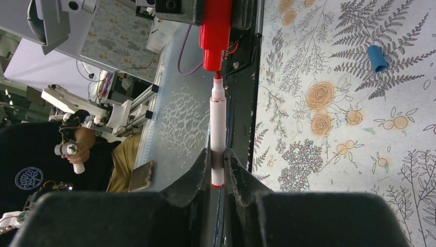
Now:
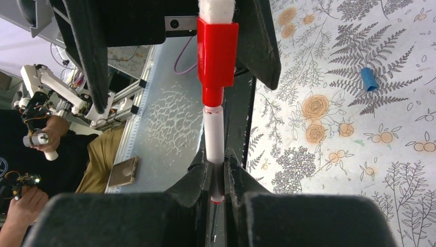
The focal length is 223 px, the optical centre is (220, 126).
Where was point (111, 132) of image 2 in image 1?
[132, 138]
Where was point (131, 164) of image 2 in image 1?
[148, 168]
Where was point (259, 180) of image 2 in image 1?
[266, 178]
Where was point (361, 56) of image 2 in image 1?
[367, 34]
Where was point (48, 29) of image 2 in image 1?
[69, 45]
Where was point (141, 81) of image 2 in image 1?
[153, 86]
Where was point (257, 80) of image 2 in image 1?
[260, 72]
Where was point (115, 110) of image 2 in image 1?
[133, 117]
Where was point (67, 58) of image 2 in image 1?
[92, 72]
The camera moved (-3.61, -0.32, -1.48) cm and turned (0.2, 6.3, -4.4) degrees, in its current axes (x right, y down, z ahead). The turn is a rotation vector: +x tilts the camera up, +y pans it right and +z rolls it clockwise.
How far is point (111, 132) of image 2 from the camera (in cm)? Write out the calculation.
In image 1: (132, 138)
Lens distortion: small
Corrected for the turn = (132, 138) rotated by (-0.2, -6.3, 4.4) degrees = (102, 131)
Parallax in x = 102 − 111 = -9 px, too small to triangulate
Depth by eye ≈ 100.2 cm
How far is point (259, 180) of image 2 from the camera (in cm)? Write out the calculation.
In image 1: (266, 178)
Lens distortion: small
Corrected for the turn = (266, 178) rotated by (-0.2, -6.3, 4.4) degrees = (237, 180)
Parallax in x = 237 − 259 = -22 px
Pixels from centre = 237 − 220 = 17 px
Depth = (focal length × move right − pixels from centre × move ahead) / parallax = (223 × (-3.61) − 17 × (-1.48)) / (-22) = (-805.03 − (-25.16)) / (-22) = -779.87 / (-22) = 35.4 cm
